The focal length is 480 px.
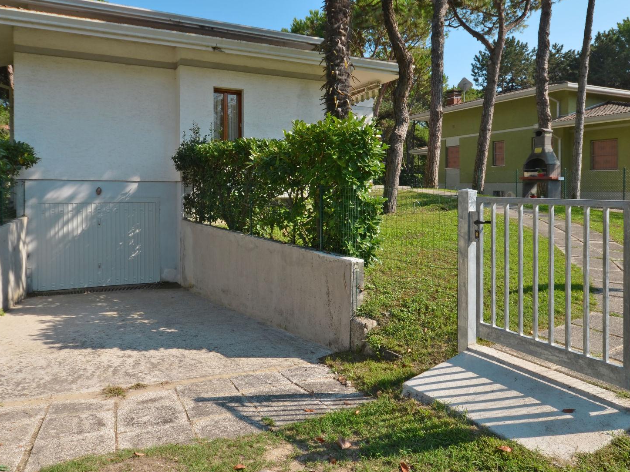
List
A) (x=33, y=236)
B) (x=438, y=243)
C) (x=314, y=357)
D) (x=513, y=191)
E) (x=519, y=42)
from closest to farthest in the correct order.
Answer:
(x=314, y=357) → (x=438, y=243) → (x=33, y=236) → (x=513, y=191) → (x=519, y=42)

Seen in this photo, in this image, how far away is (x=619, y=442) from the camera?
10.9 feet

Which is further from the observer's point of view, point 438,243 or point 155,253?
point 155,253

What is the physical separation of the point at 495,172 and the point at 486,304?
76.5 ft

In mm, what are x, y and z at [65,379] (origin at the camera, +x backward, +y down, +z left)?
(-4981, 1529, 2678)

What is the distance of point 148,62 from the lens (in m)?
11.1

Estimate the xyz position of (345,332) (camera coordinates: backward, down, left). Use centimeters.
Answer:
(-574, 113, -35)

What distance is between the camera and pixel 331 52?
939 centimetres

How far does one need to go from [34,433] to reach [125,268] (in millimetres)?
8077

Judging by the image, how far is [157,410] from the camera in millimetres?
4185

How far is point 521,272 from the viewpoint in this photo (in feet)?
14.1

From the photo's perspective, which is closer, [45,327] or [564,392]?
[564,392]

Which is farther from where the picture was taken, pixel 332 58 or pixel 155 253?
pixel 155 253

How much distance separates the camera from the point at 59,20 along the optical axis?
9247mm

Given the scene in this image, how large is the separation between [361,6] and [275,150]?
13.8m

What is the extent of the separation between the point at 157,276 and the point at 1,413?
305 inches

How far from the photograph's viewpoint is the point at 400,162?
13.4m

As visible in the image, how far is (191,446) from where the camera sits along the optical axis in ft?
11.6

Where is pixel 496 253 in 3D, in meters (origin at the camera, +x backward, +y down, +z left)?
(-8.78, 0.30, -3.22)

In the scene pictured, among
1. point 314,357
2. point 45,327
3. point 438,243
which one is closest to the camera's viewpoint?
point 314,357

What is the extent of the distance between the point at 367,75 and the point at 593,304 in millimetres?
9338

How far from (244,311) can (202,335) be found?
1.40 meters

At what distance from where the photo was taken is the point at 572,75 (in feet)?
149
